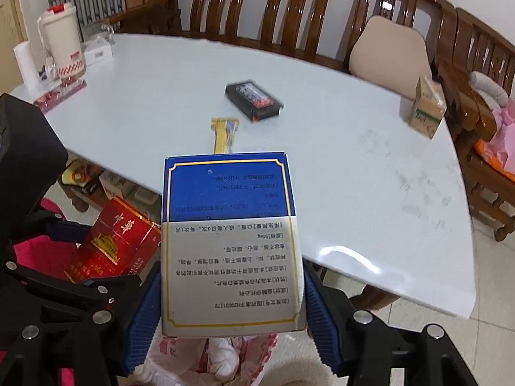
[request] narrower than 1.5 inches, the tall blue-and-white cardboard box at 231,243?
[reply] No
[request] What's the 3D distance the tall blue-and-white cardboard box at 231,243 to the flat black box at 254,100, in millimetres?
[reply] Estimated: 319 millimetres.
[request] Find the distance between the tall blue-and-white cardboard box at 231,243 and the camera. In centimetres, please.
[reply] 10.7 centimetres.
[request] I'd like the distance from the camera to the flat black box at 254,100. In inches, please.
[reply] 14.8 inches or so.
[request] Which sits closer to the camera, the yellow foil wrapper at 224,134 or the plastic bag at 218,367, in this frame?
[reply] The yellow foil wrapper, I think.
